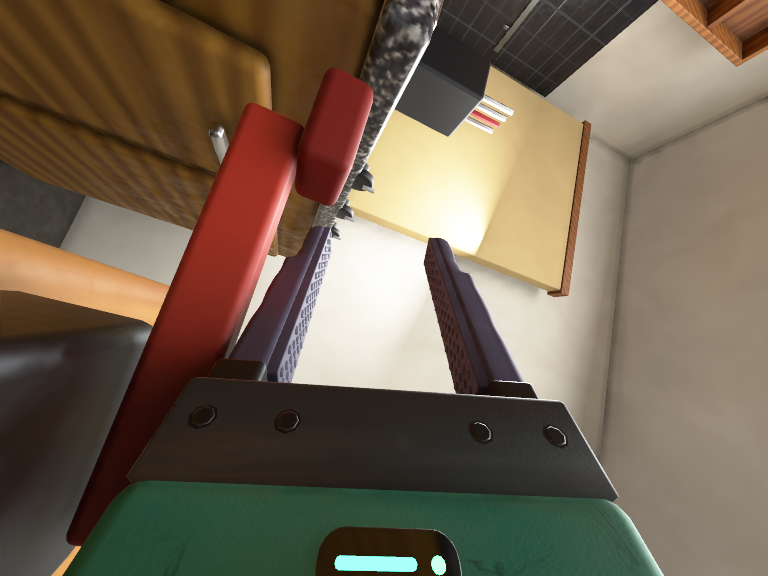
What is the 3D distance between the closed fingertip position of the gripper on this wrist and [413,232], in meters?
1.324

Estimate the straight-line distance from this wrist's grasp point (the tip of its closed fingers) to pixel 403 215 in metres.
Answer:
1.312

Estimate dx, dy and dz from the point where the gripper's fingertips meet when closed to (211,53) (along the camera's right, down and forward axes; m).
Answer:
(-0.151, -0.186, 0.098)

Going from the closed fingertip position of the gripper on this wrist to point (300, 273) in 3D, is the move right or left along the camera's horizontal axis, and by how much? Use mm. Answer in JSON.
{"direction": "left", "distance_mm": 30}

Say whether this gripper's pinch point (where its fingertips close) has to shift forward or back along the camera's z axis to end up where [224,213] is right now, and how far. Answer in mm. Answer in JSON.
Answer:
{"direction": "back", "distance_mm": 78}

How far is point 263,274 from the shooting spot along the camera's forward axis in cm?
136.6

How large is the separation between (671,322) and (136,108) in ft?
8.188

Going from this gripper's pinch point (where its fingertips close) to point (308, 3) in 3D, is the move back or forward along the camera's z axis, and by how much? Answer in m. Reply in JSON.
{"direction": "forward", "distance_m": 0.060}

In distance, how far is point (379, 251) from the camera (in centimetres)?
156.6

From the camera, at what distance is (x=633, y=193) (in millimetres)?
2228

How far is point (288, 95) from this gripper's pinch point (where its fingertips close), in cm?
26.3

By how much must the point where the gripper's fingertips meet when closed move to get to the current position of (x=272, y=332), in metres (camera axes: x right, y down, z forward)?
(-0.030, 0.037, -0.079)

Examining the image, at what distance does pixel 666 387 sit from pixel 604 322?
493 mm

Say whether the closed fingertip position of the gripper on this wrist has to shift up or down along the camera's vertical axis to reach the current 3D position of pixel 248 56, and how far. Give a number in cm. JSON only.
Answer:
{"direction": "up", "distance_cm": 18.5}

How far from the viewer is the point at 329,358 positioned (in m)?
1.420

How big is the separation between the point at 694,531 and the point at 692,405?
58.6cm

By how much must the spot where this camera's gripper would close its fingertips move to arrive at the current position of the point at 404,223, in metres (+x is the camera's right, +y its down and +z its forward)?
(0.102, -0.287, 1.264)

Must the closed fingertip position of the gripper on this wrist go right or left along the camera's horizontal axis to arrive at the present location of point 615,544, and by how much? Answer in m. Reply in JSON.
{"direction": "right", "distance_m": 0.037}

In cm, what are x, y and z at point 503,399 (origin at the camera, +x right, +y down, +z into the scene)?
(2.6, 2.4, 6.5)

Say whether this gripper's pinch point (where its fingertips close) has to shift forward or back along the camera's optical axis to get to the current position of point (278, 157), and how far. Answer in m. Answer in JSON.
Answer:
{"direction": "back", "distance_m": 0.071}
